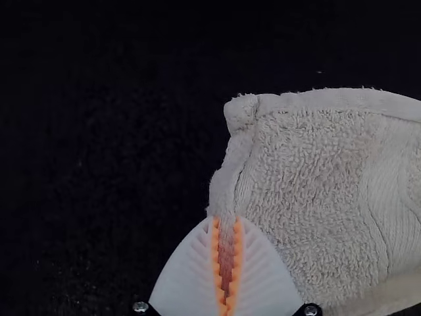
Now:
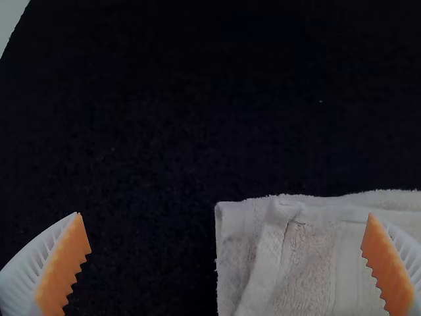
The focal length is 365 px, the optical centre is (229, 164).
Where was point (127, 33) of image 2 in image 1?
[79, 11]
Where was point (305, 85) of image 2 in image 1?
[299, 53]
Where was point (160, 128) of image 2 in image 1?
[131, 129]
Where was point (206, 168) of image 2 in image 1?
[194, 176]
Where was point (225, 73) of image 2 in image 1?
[202, 46]
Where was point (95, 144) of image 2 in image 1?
[58, 161]
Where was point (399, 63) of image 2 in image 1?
[399, 17]
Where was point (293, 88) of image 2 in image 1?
[285, 58]
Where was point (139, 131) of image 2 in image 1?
[106, 137]
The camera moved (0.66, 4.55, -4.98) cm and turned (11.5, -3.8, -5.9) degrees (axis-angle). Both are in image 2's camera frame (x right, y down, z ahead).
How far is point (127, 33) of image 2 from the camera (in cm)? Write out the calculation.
Match in image 1: (79, 11)
Lens distortion: too large to triangulate
Depth ≈ 32.2 cm
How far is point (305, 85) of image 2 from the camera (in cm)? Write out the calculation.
Match in image 1: (299, 53)
Lens distortion: too large to triangulate
Depth ≈ 30.8 cm
